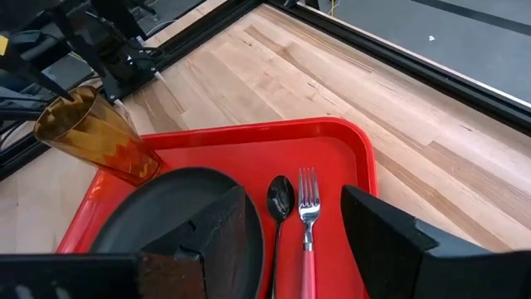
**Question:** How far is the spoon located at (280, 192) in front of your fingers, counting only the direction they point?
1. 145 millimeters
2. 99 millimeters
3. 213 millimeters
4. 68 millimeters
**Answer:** 3. 213 millimeters

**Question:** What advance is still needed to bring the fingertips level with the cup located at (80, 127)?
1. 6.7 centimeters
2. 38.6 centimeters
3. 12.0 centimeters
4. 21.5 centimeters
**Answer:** 4. 21.5 centimeters

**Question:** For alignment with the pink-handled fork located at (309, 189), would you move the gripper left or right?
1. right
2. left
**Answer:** 1. right

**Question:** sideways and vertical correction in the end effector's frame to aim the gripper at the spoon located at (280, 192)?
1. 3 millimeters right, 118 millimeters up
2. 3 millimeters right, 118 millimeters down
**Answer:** 2. 3 millimeters right, 118 millimeters down

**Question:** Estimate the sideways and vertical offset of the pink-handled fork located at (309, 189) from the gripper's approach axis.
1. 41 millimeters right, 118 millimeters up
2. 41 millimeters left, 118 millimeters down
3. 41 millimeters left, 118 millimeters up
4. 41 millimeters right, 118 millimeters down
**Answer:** 4. 41 millimeters right, 118 millimeters down

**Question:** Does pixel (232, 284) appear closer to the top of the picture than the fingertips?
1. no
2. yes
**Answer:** 1. no

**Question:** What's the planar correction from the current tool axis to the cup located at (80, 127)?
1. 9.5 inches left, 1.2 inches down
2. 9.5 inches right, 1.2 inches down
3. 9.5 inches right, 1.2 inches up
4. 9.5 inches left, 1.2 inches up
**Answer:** 1. 9.5 inches left, 1.2 inches down

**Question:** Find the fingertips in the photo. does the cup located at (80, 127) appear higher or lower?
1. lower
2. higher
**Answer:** 2. higher

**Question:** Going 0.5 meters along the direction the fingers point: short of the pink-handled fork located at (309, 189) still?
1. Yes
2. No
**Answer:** 2. No

